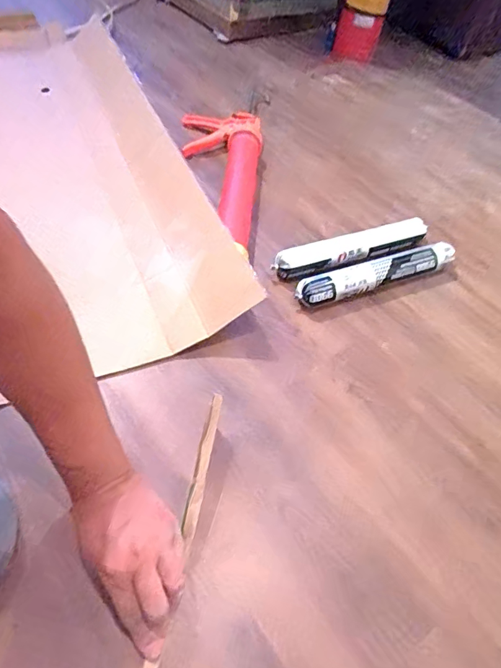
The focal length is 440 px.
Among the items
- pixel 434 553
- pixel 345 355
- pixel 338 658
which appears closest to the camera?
pixel 338 658

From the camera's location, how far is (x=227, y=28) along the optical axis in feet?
3.973

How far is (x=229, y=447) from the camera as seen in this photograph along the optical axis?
0.533 meters

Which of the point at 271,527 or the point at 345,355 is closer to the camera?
the point at 271,527

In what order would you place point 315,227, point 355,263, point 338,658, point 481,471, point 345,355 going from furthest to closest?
point 315,227 → point 355,263 → point 345,355 → point 481,471 → point 338,658

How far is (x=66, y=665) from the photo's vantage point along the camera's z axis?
39.3 cm

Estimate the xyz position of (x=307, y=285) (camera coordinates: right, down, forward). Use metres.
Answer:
(0.083, -0.071, 0.645)

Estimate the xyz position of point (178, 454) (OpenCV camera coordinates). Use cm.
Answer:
(-8.5, 14.2, 51.7)

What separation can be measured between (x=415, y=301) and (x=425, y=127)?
541mm

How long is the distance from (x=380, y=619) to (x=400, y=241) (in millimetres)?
541

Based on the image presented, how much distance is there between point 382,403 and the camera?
580 millimetres

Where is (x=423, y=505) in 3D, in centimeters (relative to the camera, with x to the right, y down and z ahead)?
(20.0, 19.8, 50.6)

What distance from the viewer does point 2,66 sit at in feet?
3.418

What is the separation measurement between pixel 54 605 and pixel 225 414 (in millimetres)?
262

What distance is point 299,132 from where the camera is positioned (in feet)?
3.286

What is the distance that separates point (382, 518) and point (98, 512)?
12.02 inches

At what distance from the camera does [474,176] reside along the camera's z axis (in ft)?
2.868

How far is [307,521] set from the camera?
1.592ft

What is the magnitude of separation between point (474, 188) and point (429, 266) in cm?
28.6

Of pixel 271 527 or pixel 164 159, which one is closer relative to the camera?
pixel 271 527

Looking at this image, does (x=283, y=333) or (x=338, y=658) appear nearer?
(x=338, y=658)

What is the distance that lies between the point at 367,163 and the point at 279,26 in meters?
0.676

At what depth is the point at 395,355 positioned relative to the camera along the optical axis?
631 millimetres
